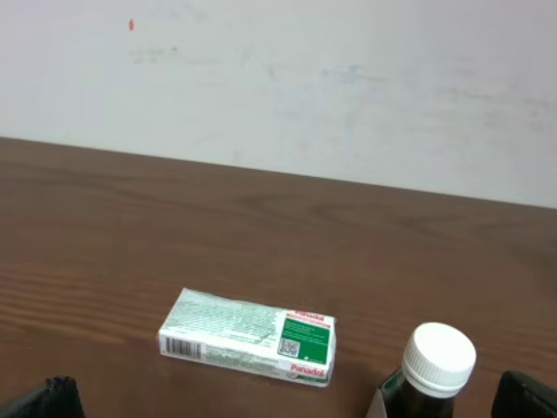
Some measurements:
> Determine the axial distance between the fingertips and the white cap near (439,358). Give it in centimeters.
8.1
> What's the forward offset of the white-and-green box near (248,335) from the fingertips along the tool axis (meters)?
0.174
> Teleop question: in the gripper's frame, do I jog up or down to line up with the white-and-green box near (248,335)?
down
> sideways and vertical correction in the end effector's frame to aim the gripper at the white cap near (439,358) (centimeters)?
right: 7.3, down: 6.0
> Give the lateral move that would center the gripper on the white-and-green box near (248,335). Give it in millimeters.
left: 21
